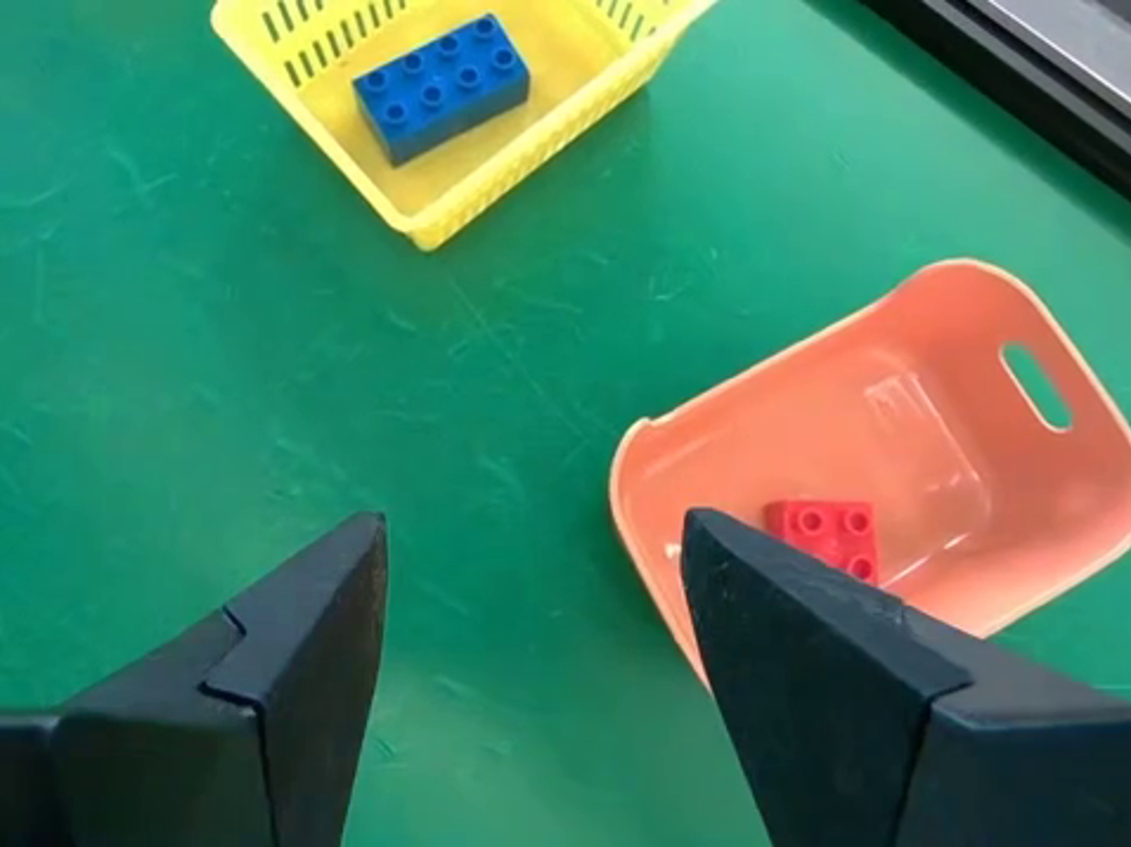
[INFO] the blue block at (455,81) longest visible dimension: 6.4 cm
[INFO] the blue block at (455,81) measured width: 3.5 cm
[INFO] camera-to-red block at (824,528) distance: 27.0 cm
